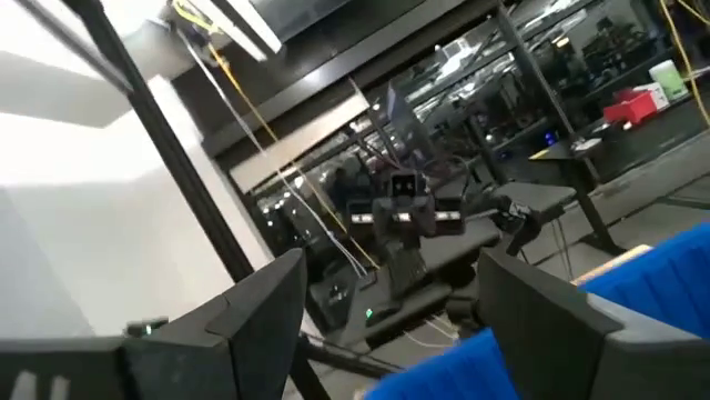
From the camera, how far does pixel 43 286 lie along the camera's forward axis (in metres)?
2.404

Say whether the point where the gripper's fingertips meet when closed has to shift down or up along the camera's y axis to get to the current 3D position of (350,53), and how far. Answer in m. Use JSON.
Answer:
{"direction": "up", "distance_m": 1.387}

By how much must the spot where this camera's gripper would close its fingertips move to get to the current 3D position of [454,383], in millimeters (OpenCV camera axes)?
(102, 205, 328)

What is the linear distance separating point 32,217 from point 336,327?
2.707 m

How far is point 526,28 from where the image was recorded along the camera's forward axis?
12.117 feet

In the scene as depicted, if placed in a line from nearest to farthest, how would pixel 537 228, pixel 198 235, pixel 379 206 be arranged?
pixel 379 206, pixel 537 228, pixel 198 235

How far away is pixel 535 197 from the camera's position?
44.25 inches

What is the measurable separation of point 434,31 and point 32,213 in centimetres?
362.7

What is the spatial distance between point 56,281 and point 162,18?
205.4 centimetres

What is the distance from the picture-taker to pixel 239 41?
2086 millimetres

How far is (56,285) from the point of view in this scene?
2.453 m

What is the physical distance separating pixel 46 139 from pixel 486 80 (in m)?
3.984

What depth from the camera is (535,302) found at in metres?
0.076

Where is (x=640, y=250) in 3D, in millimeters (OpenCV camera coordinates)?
(616, 111, 788)

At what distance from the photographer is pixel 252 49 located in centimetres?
223.5

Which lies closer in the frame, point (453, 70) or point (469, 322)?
point (469, 322)

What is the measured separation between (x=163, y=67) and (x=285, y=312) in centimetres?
378.2

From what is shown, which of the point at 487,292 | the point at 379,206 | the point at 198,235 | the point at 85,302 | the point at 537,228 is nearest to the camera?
the point at 487,292

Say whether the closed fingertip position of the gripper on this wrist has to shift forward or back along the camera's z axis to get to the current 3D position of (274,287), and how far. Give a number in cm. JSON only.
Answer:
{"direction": "back", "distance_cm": 3.2}

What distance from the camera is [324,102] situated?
350.0cm

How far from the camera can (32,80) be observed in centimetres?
248.8

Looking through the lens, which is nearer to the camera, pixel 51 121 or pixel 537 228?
pixel 537 228

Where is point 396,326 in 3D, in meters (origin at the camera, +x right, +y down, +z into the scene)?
(0.099, 0.358, 1.026)

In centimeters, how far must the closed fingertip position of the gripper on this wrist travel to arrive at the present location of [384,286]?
123.9

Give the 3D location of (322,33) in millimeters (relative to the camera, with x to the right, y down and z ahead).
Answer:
(-368, -1544, 3333)

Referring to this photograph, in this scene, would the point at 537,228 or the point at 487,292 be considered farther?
the point at 537,228

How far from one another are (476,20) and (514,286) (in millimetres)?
4148
